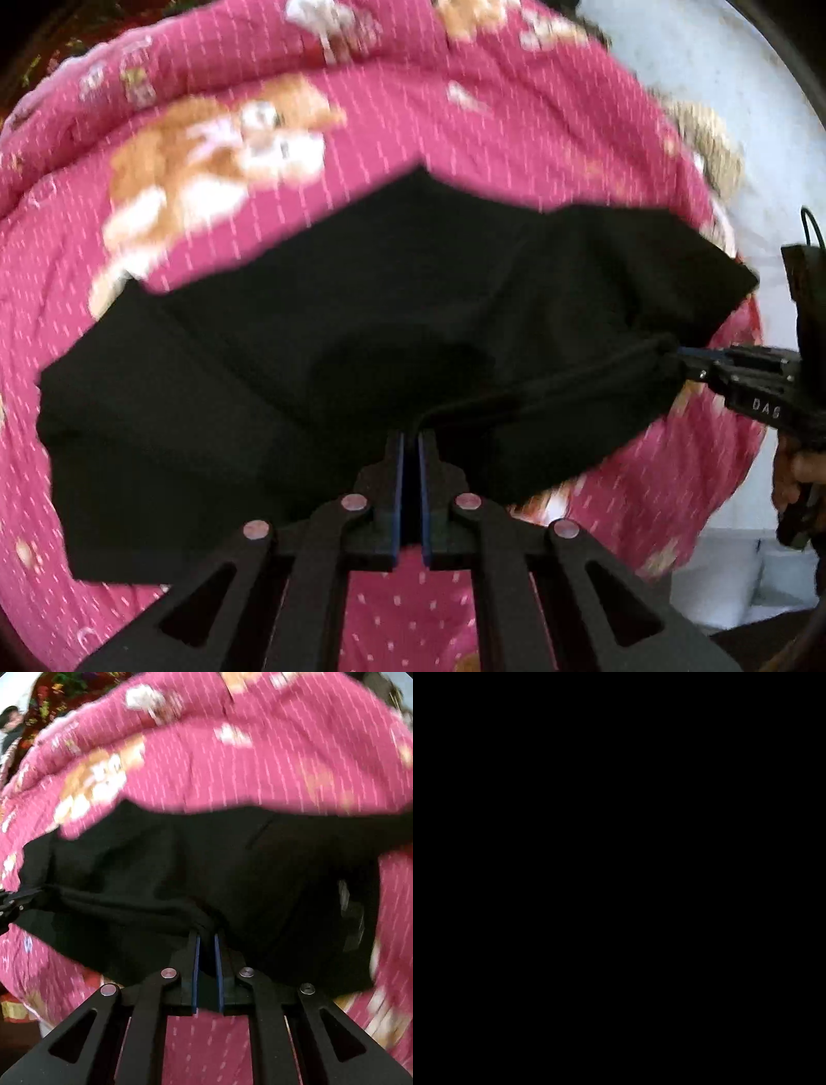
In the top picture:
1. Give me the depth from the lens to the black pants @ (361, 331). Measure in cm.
About 17.3 centimetres.
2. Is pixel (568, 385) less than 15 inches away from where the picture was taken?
yes
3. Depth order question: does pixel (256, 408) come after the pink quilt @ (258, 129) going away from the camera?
no
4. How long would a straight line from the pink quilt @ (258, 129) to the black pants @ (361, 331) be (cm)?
Approximately 22.6 centimetres.
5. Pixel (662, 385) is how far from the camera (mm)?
196 millimetres.
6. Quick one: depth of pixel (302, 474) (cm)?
It's 14.6 centimetres away.
